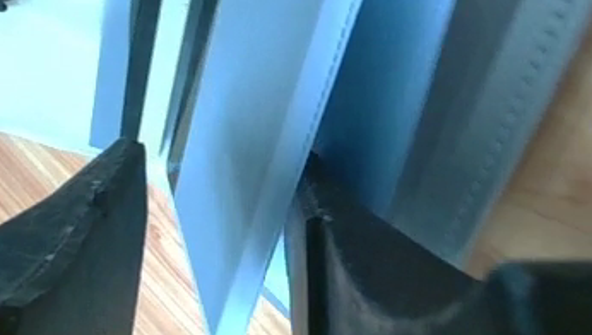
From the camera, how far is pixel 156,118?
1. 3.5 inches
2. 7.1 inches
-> 2.
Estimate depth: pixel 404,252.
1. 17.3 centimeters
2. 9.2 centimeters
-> 2.
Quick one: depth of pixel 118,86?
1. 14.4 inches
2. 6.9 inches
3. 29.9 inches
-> 2.
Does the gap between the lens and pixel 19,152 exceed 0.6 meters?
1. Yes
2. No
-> 2.
